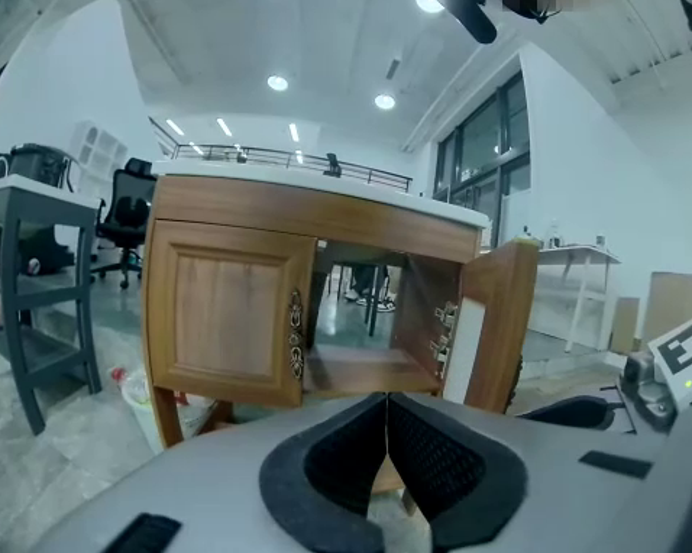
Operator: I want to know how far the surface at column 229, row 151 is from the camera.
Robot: 199.6in
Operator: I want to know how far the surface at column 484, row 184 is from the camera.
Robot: 134.2in
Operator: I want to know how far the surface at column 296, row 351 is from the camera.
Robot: 12.7in
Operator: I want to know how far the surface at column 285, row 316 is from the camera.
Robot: 12.8in
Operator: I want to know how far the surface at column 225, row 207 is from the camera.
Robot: 12.2in
